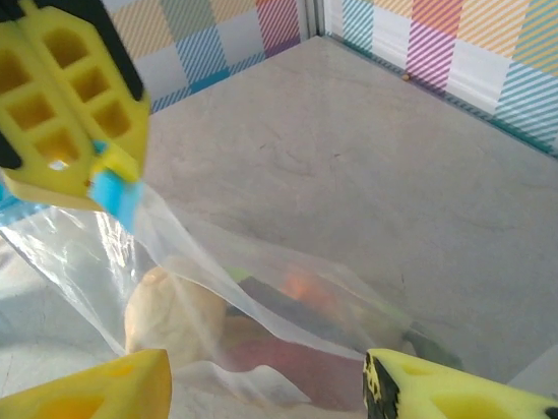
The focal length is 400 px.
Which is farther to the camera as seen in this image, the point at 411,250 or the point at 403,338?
the point at 411,250

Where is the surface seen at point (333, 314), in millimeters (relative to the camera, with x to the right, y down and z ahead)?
(55, 107, 404)

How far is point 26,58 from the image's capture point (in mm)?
109

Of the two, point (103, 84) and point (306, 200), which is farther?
point (306, 200)

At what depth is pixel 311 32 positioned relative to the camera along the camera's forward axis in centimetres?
84.9

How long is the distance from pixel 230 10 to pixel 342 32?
8.64 inches

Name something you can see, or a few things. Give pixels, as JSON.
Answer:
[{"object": "bag", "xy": [245, 280]}]

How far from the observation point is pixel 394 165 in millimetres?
535

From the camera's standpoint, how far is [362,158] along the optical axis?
0.554m

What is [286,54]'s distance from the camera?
777mm

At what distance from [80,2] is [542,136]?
1.870 ft

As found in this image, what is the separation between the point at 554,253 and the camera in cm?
41.6

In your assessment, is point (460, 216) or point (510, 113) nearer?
point (460, 216)

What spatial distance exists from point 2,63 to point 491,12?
56.4cm

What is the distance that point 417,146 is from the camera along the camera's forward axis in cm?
55.1

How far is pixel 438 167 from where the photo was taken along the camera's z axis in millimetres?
520

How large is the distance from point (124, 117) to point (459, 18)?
1.842 ft

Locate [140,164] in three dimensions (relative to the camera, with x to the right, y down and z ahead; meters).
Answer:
(-0.047, -0.015, 0.135)
